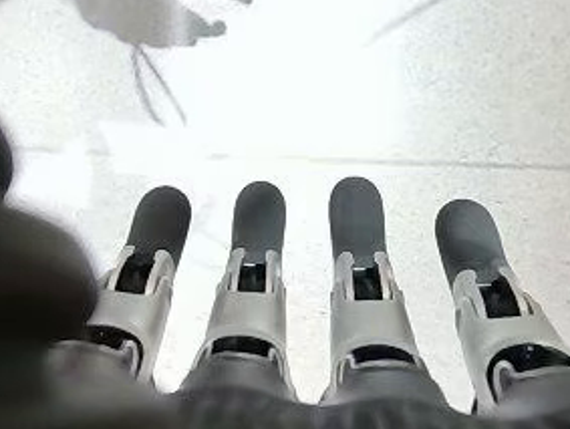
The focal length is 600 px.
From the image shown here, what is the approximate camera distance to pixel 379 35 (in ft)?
1.745

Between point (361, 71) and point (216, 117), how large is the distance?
0.446 feet

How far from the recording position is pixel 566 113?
556 mm

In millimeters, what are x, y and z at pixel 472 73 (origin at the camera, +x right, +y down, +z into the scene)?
(167, -127, 545)

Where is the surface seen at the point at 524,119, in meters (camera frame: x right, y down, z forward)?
(0.217, -0.086, 0.556)

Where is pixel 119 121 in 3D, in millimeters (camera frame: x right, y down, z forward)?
(-148, -83, 528)

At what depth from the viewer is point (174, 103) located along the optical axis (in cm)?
52.9

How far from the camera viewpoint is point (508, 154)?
563 millimetres

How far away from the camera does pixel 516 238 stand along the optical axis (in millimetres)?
580

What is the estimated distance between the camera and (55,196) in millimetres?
538

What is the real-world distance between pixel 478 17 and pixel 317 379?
0.373m

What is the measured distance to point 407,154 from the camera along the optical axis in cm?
55.9

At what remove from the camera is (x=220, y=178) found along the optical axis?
54.9 cm

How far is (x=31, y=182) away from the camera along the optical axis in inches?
20.91
